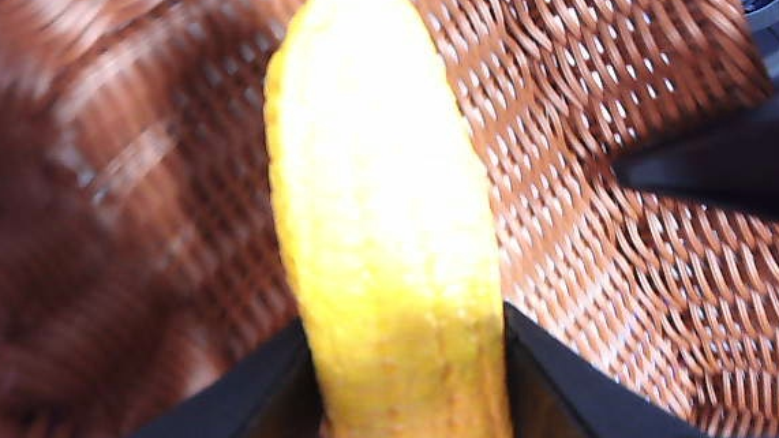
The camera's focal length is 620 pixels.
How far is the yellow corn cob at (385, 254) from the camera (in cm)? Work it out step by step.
Physical size ~ 3.9 cm
Edges: (285, 269), (496, 238)
Size in the image = sqrt((496 - 285)**2 + (269 - 238)**2) = 213 px
Depth = focal length * physical size / size in the image = 620 * 3.9 / 213 = 11.4 cm
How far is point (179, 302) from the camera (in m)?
0.17
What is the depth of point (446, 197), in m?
0.11
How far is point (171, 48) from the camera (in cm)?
16.8
